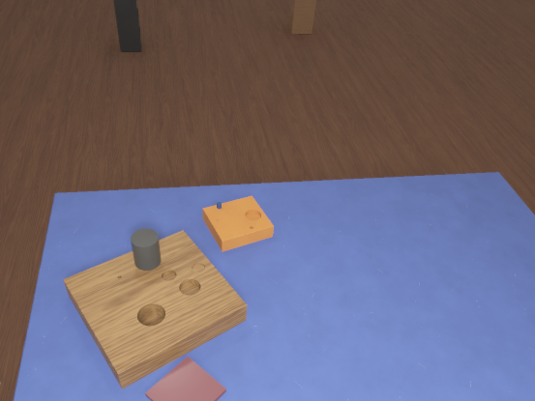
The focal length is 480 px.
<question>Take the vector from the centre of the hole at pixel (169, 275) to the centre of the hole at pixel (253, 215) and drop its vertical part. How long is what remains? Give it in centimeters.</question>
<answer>21.6 cm</answer>
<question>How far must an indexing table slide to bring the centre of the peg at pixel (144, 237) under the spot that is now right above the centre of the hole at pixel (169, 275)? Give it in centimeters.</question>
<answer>4.8 cm</answer>
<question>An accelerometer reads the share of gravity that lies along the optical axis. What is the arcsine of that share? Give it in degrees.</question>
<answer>40°</answer>
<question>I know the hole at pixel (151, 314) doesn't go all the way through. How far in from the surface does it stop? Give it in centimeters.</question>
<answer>3.0 cm</answer>
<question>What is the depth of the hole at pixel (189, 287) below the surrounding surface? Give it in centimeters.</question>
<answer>1.5 cm</answer>
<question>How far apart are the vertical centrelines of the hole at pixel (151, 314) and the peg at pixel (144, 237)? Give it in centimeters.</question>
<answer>10.9 cm</answer>
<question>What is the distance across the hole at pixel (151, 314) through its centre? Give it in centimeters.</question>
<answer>4.1 cm</answer>
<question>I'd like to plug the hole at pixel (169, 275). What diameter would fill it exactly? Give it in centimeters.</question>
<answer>2.3 cm</answer>
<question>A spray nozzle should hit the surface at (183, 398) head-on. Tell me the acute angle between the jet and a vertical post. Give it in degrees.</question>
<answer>0°</answer>
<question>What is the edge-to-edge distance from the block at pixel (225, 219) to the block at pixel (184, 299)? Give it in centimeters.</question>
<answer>5.0 cm</answer>
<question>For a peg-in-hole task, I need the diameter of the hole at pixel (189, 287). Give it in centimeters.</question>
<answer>3.3 cm</answer>
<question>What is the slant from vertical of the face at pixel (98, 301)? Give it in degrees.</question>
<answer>90°</answer>
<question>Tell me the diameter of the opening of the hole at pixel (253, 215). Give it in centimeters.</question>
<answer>3.1 cm</answer>
